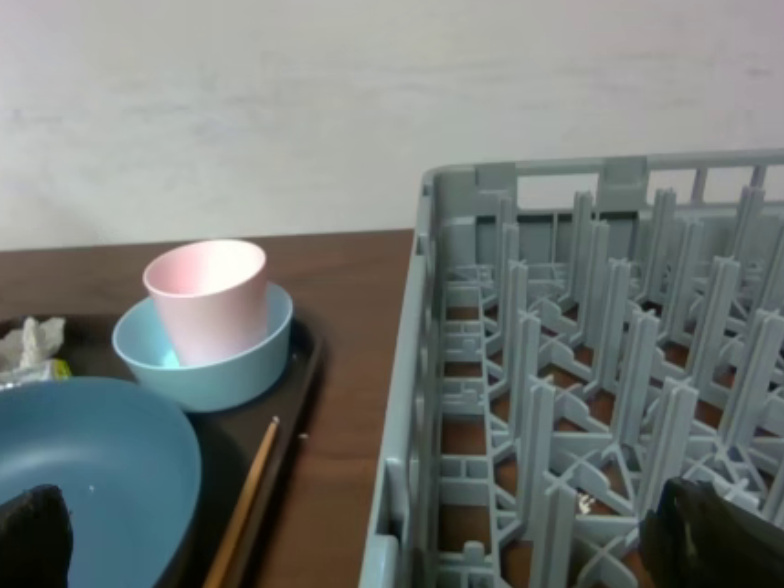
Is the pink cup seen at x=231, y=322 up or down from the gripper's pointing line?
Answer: In the end effector's frame, pointing straight at the pink cup seen at x=231, y=322 requires the gripper to move down.
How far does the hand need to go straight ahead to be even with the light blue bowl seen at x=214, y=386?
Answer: The light blue bowl seen at x=214, y=386 is 23.8 cm ahead.
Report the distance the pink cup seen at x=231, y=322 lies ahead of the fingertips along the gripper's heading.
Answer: 24.9 cm along the approach axis.
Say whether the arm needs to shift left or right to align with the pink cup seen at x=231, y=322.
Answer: Should be left.
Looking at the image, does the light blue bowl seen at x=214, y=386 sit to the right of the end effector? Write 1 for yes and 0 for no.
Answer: 0
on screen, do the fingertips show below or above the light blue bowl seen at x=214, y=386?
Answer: The fingertips appear below the light blue bowl seen at x=214, y=386 in the frame.
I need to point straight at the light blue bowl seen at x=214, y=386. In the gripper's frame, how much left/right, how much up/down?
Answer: The in-plane displacement from the gripper axis to the light blue bowl seen at x=214, y=386 amounts to 8.3 cm left and 11.6 cm down.
